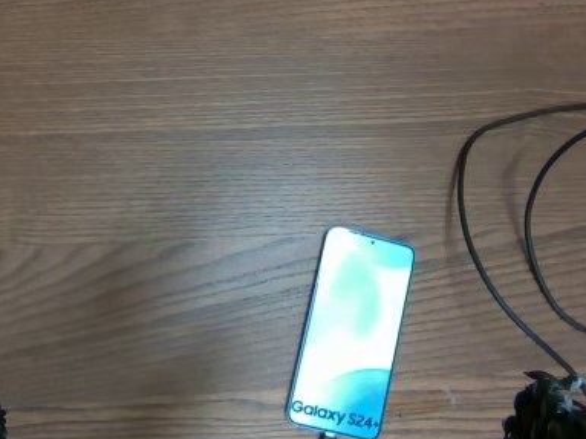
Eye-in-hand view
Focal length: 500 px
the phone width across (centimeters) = 7
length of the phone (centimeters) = 16
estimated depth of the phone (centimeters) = 39
